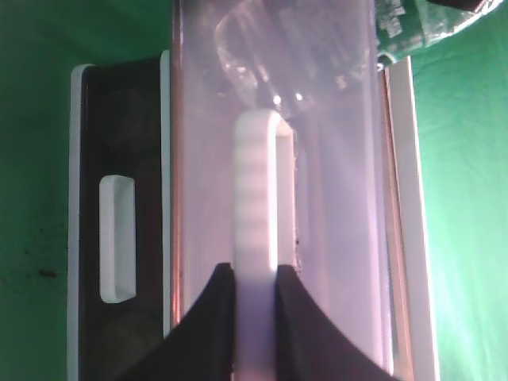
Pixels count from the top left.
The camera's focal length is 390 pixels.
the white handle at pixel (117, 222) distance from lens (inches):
12.1
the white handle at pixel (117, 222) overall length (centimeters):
9.7
